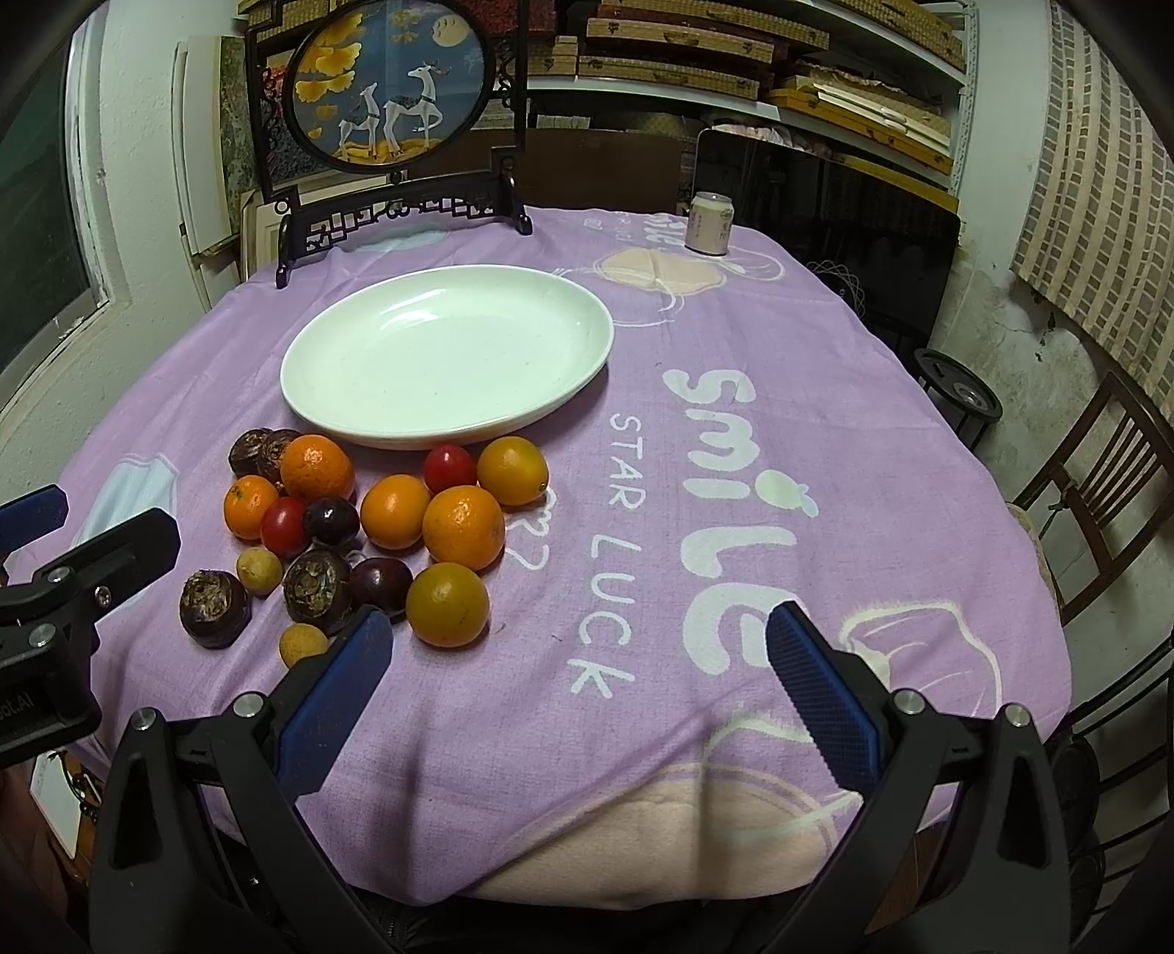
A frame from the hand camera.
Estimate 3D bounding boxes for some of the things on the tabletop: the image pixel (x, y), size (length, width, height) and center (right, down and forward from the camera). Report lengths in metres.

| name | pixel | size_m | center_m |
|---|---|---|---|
| orange fruit | [447, 605] | [0.034, 0.027, 0.030] | [-0.057, 0.057, 0.177] |
| small yellow fruit | [259, 570] | [0.022, 0.021, 0.023] | [-0.164, 0.051, 0.182] |
| orange fruit | [392, 512] | [0.033, 0.033, 0.029] | [-0.094, 0.022, 0.213] |

